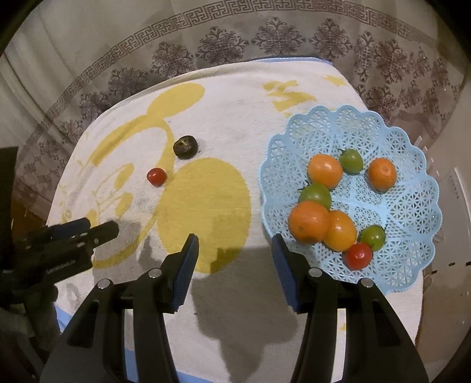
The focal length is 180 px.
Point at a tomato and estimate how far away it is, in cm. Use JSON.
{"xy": [157, 177], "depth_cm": 24.8}
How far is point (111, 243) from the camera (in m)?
0.237
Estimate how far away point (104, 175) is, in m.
0.308
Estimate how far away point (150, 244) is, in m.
0.222
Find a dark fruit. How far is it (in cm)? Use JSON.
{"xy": [185, 147], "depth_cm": 25.4}
